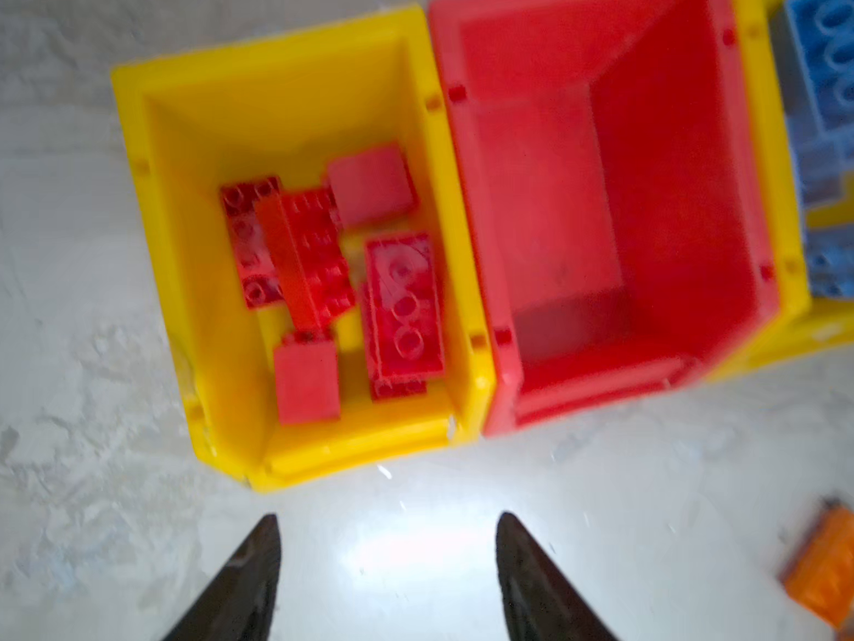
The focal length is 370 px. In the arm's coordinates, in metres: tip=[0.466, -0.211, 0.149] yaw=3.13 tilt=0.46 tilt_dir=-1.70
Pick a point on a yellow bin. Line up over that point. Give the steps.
Yellow bin: at (259, 108)
Spot straight below the gripper: (380, 428)
Error right in the image ≈ -0.053 m
Error up in the image ≈ 0.135 m
Image right, in the arm's axes = (cos(yaw), sin(yaw)) = (cos(3.13), sin(3.13)) = (-1.000, 0.012)
Image up, in the arm's axes = (-sin(yaw), cos(yaw)) = (-0.012, -1.000)
Move = error right × image right + error up × image up = -0.053 × (-1.000, 0.012) + 0.135 × (-0.012, -1.000) = (0.051, -0.136) m
New position = tip + move = (0.466, -0.211) + (0.051, -0.136) = (0.517, -0.347) m
Distance to move = √(0.051² + (-0.136)²) = 0.145 m
Lined up before moving (within 0.02 m)? 0.145 ≥ 0.02, so no
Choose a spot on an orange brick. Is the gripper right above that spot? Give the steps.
Orange brick: at (819, 578)
Spot straight below the gripper: (380, 428)
Error right in the image ≈ 0.278 m
Error up in the image ≈ -0.104 m
Image right, in the arm's axes = (cos(yaw), sin(yaw)) = (cos(3.13), sin(3.13)) = (-1.000, 0.012)
Image up, in the arm's axes = (-sin(yaw), cos(yaw)) = (-0.012, -1.000)
Move = error right × image right + error up × image up = 0.278 × (-1.000, 0.012) + (-0.104) × (-0.012, -1.000) = (-0.277, 0.107) m
New position = tip + move = (0.466, -0.211) + (-0.277, 0.107) = (0.189, -0.104) m
Distance to move = √((-0.277)² + 0.107²) = 0.297 m
Lined up (within 0.02 m)? 0.297 ≥ 0.02, so no
